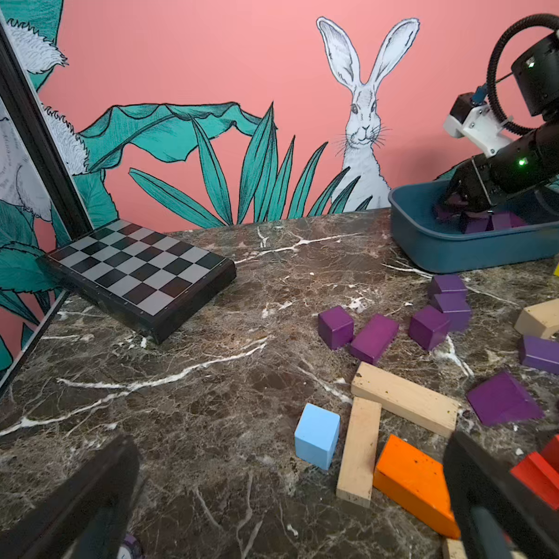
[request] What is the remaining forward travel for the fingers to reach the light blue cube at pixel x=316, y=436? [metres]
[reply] ~0.099 m
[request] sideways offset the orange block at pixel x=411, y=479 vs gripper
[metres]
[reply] 0.085 m to the right
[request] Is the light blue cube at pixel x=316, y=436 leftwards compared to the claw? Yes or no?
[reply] No
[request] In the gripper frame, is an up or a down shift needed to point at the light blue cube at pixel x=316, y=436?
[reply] Down
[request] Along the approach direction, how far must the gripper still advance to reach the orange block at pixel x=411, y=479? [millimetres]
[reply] ~69 mm
